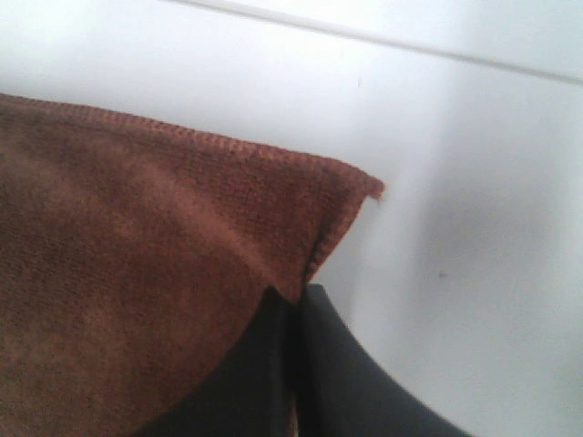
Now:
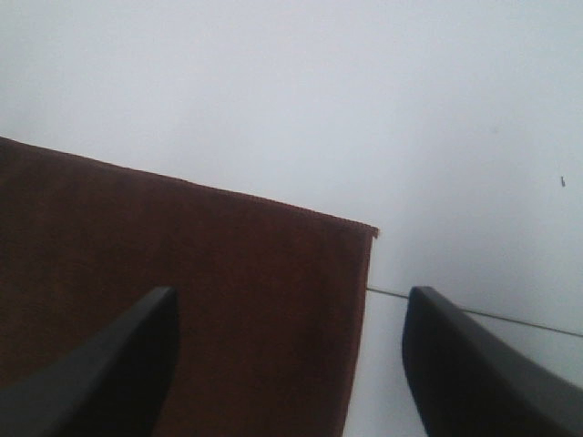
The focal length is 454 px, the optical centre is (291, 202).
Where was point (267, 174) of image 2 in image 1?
out of view
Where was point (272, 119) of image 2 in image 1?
out of view
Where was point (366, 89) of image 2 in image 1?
out of view
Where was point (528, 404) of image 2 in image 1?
on the gripper
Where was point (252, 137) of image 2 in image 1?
out of view
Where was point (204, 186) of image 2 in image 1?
out of view
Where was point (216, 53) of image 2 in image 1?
out of view
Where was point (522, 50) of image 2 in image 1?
out of view
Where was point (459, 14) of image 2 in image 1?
out of view
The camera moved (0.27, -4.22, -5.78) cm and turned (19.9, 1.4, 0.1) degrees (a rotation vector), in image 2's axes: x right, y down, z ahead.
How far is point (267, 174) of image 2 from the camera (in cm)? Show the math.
In image 1: out of view, so can't triangulate
Depth by eye ≈ 29.2 cm
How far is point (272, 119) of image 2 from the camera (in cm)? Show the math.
In image 1: out of view, so can't triangulate
Depth by eye ≈ 31.0 cm
